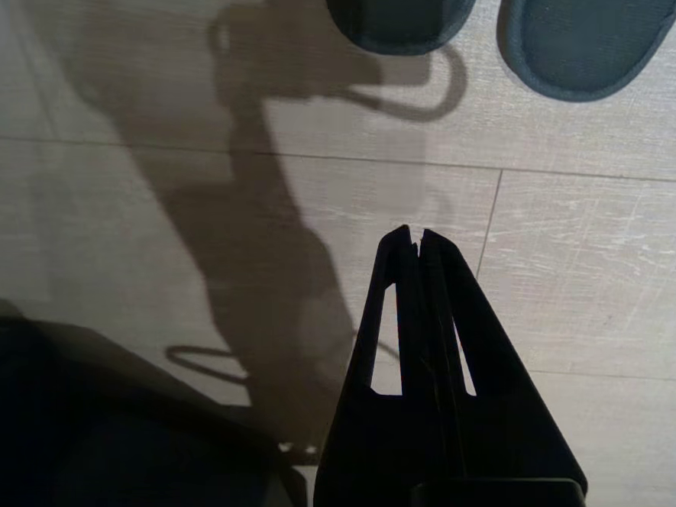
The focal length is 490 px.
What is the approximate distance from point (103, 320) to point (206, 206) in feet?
0.518

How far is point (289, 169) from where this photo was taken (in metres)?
0.314

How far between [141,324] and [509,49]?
0.344m

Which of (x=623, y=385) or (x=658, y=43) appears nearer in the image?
(x=658, y=43)

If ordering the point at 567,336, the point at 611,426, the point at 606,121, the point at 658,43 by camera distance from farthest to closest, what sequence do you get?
the point at 611,426, the point at 567,336, the point at 606,121, the point at 658,43

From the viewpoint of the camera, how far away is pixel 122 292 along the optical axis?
1.302ft

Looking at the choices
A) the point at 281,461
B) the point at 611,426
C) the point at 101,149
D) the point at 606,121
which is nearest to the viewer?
the point at 606,121

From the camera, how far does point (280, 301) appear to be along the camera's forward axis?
389mm

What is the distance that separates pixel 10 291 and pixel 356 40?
0.339 meters

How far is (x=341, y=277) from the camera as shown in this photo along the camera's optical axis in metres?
0.366

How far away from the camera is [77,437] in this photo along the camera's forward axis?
0.458m

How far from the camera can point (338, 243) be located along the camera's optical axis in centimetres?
34.7

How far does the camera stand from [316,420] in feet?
1.608

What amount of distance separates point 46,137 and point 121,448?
0.286m

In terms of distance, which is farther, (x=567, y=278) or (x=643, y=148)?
(x=567, y=278)

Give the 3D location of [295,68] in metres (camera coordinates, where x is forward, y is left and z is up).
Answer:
(0.274, 0.023, 0.101)

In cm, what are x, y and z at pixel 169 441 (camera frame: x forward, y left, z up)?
(48.1, 16.0, -18.0)

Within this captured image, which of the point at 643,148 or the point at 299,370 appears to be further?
the point at 299,370

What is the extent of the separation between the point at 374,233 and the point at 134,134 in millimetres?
161

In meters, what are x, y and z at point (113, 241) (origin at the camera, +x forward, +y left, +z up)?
(0.366, 0.159, 0.008)

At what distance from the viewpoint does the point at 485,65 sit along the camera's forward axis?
26.0 cm

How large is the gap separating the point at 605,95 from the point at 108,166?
0.299 m

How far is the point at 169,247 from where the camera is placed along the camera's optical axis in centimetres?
36.4
